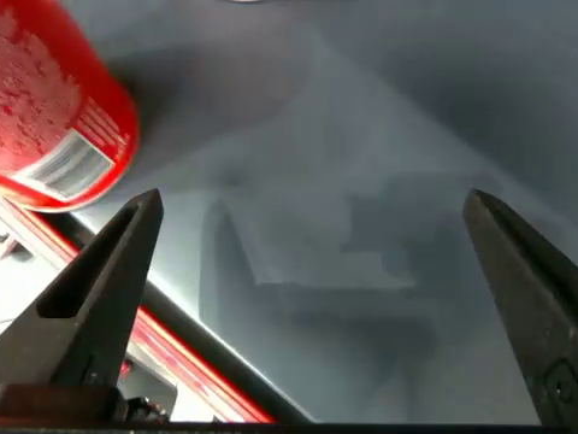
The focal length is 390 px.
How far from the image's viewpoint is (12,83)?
112mm

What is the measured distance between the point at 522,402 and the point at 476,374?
0.02 m

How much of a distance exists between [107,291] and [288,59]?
139 millimetres

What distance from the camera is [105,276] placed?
8.6 cm

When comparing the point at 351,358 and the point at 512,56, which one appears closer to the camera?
the point at 351,358

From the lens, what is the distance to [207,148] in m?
0.17

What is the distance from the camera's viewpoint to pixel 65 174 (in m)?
0.15

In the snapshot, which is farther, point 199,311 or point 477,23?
point 477,23

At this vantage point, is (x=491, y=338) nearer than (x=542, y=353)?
No

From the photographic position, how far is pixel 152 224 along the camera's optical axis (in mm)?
119

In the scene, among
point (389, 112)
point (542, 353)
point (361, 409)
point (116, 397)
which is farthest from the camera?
point (389, 112)

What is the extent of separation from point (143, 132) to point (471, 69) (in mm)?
156

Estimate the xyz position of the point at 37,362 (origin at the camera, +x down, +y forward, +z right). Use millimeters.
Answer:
(25, 67, -43)

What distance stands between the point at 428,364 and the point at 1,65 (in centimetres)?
17.7

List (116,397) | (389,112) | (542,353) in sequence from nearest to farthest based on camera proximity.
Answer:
(116,397), (542,353), (389,112)

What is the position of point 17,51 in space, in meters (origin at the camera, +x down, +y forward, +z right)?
(-0.046, 0.109, -0.076)

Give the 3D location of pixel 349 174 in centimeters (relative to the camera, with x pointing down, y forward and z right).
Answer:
(-1.9, 17.6, 2.7)

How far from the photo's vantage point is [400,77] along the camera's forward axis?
188mm

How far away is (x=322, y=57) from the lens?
0.19 m

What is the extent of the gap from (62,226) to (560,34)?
0.831 feet

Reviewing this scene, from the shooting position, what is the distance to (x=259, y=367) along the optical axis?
0.15 metres

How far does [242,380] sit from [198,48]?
0.15 meters

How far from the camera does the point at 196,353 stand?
156 mm
